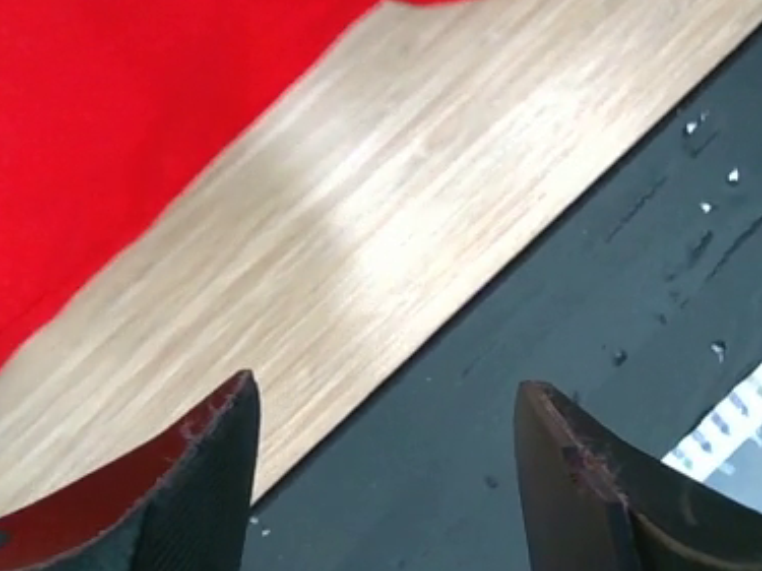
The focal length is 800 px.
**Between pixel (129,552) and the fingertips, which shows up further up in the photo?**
the fingertips

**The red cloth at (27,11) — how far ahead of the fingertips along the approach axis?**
roughly 16 centimeters

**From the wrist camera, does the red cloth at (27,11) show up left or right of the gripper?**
left

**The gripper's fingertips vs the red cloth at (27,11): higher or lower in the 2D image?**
lower

